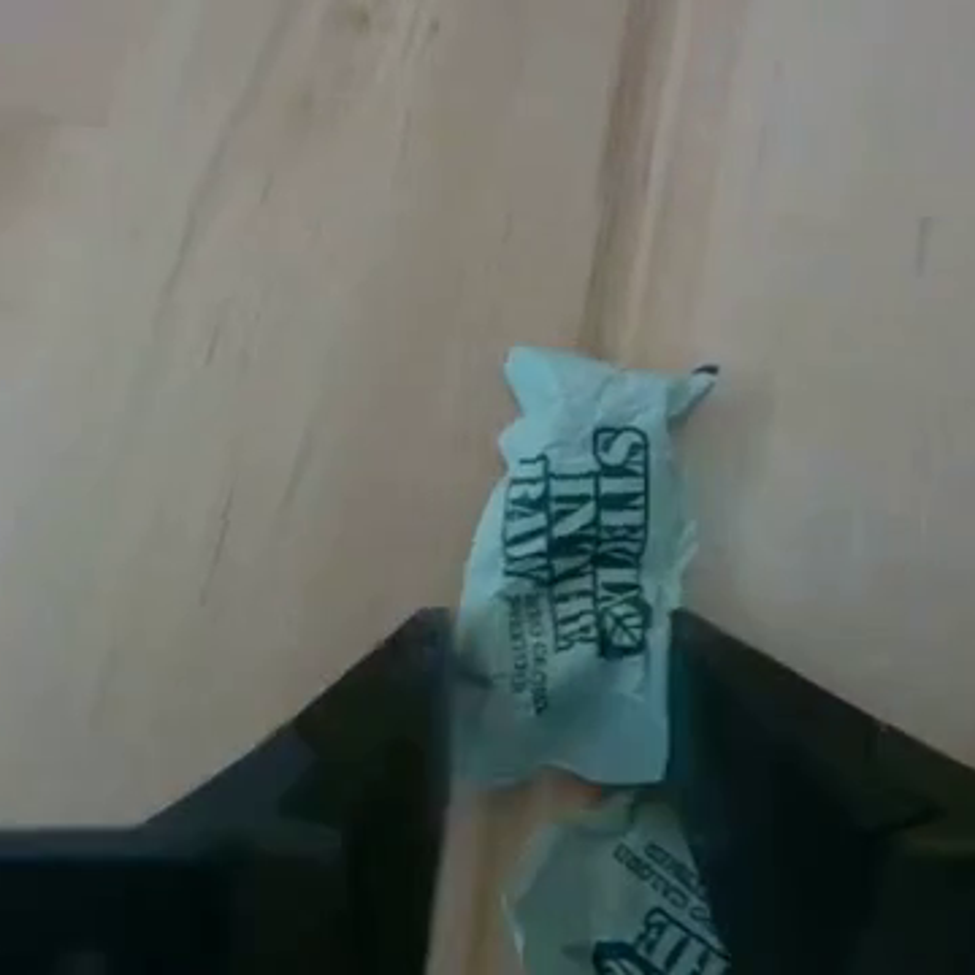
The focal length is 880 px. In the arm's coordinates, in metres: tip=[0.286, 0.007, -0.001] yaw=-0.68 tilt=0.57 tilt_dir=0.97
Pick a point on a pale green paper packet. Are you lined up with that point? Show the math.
Pale green paper packet: at (583, 545)
Spot straight below the gripper: (559, 647)
Error right in the picture ≈ 0.002 m
Error up in the picture ≈ 0.010 m
Picture right, in the arm's axes = (cos(yaw), sin(yaw)) = (cos(-0.68), sin(-0.68)) = (0.778, -0.629)
Picture up, in the arm's axes = (-sin(yaw), cos(yaw)) = (0.629, 0.778)
Move = error right * picture right + error up * picture up = 0.002 * (0.778, -0.629) + 0.010 * (0.629, 0.778) = (0.008, 0.007) m
Target = tip + move = (0.286, 0.007) + (0.008, 0.007) = (0.294, 0.014) m
Distance to move = sqrt(0.008^2 + 0.007^2) = 0.011 m
Lined up (within 0.02 m)? 0.011 < 0.02, so yes
